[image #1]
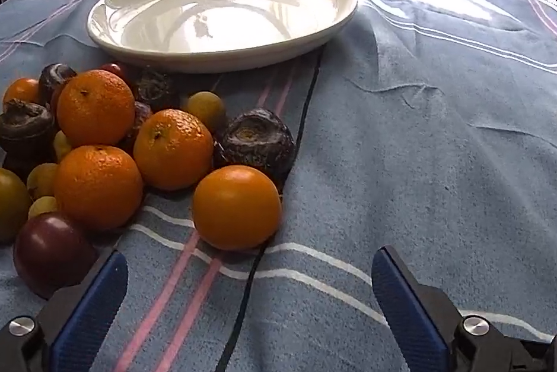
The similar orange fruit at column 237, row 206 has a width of 4 cm.
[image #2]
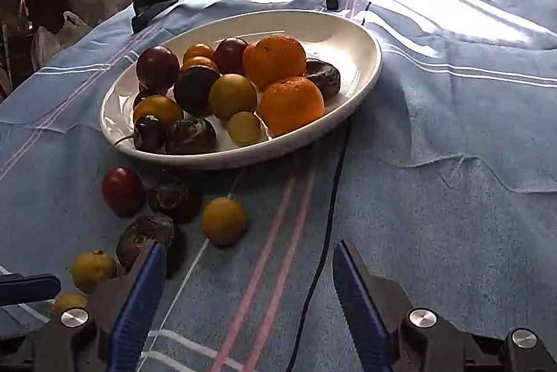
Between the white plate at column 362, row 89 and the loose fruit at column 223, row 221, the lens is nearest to the loose fruit.
